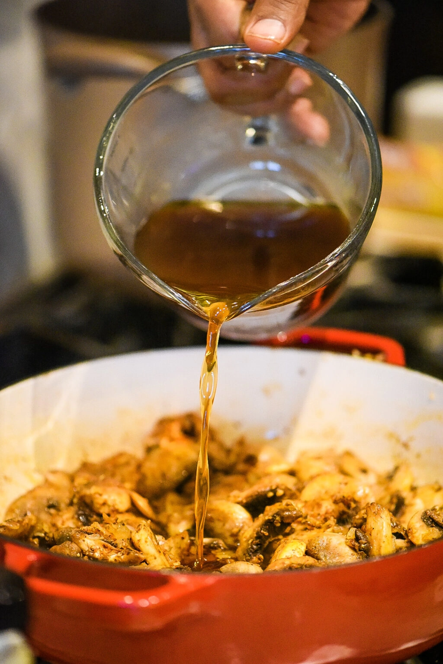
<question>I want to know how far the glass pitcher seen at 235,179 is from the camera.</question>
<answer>433 mm</answer>
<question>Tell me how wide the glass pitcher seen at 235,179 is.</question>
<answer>108 mm</answer>
